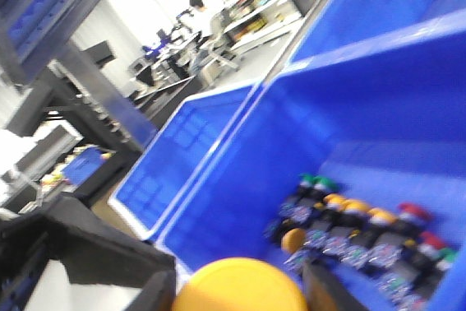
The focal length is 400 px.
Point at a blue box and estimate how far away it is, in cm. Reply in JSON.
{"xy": [145, 199], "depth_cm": 98.1}
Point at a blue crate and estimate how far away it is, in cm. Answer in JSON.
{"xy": [394, 110], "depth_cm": 51.0}
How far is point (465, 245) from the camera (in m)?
0.231
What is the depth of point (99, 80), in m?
0.948
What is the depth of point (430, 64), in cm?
40.2
